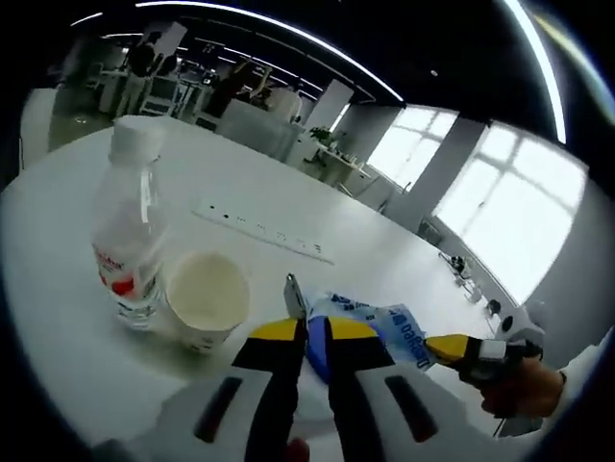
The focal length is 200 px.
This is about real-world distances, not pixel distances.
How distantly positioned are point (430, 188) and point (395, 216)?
5.547 feet

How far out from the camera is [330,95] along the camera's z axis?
15.868 ft

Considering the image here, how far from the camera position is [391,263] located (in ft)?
1.940

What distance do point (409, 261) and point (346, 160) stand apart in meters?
2.950

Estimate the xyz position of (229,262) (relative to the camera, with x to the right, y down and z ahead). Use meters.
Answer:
(-0.073, 0.029, 0.161)

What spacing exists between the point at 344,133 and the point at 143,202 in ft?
21.198

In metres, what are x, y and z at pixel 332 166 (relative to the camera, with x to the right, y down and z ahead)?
(0.342, -1.194, 3.731)

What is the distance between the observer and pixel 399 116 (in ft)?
12.538

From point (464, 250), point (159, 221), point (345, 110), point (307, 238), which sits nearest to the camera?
point (159, 221)

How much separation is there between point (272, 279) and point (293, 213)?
25.4 cm

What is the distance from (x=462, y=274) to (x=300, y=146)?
278.2cm

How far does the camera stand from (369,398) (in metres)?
0.044

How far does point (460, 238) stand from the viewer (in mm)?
1976

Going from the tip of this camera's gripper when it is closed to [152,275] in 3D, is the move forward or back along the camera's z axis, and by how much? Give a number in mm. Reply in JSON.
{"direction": "back", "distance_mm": 22}

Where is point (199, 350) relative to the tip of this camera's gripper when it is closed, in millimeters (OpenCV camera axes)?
(-101, 60, 13)

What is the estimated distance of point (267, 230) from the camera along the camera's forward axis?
38.5 centimetres

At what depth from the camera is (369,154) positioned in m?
4.340

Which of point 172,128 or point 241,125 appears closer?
point 172,128

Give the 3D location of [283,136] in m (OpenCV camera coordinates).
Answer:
(-0.164, -0.502, 1.014)

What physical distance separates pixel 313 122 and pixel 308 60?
73.52 inches

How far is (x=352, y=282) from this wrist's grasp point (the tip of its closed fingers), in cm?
28.4

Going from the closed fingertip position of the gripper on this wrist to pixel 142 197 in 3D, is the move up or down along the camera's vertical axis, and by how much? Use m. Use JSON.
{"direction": "up", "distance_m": 0.067}

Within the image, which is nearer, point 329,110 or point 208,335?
point 208,335

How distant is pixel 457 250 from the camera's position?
1928 mm

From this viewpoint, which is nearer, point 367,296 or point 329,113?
point 367,296

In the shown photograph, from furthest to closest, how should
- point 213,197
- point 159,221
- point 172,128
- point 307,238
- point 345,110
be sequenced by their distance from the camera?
1. point 345,110
2. point 172,128
3. point 307,238
4. point 213,197
5. point 159,221

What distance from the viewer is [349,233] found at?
0.604 metres
